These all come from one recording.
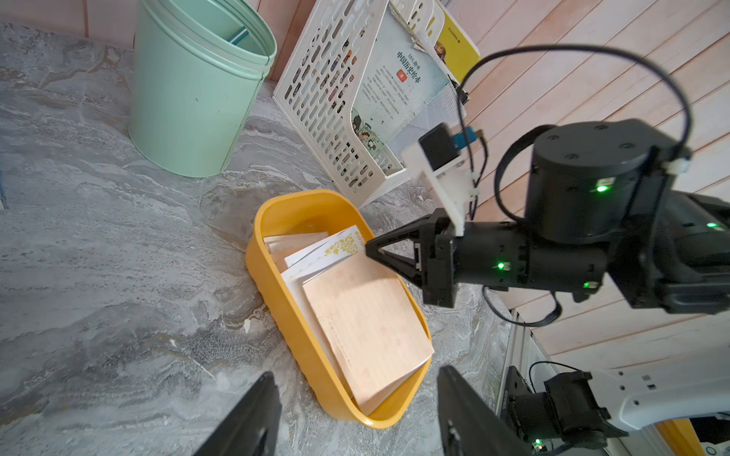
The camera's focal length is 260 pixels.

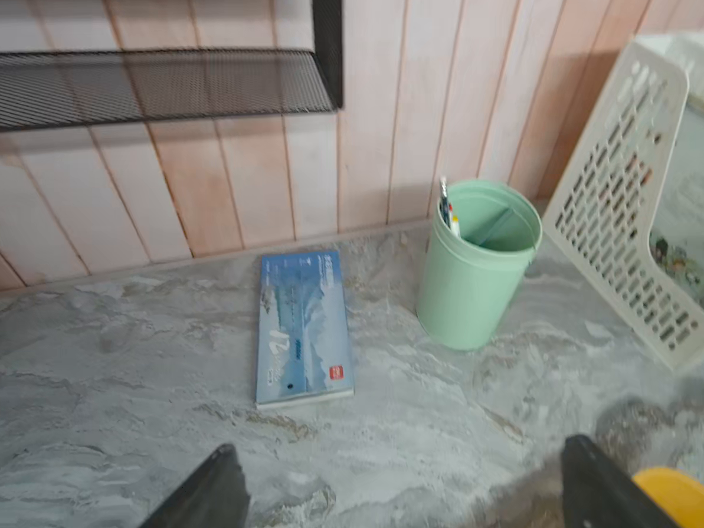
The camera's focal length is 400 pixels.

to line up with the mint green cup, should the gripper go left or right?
right
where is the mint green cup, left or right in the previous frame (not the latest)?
left
